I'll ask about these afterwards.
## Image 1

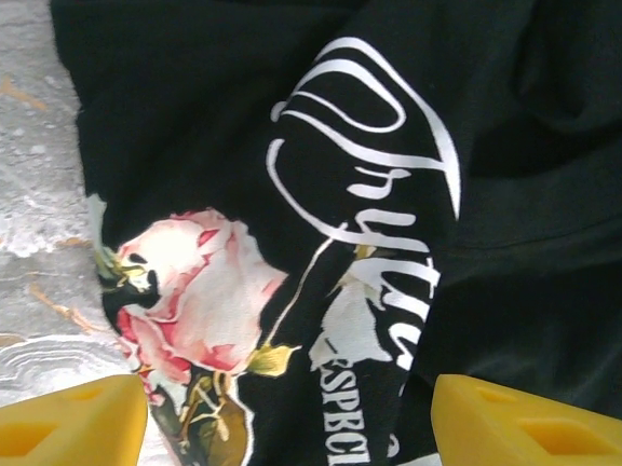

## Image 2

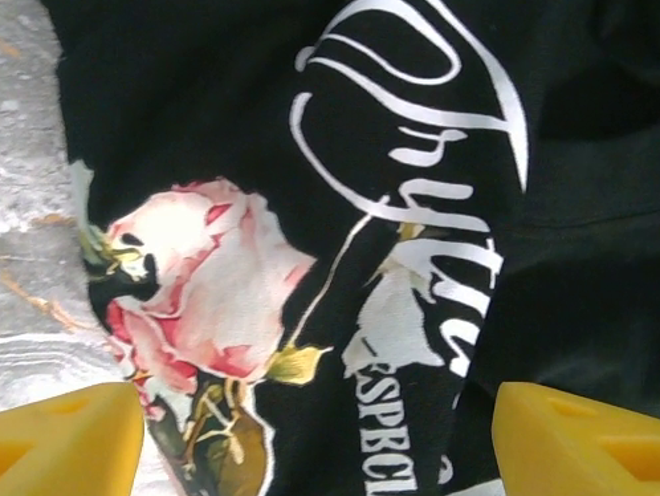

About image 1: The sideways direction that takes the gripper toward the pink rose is left.
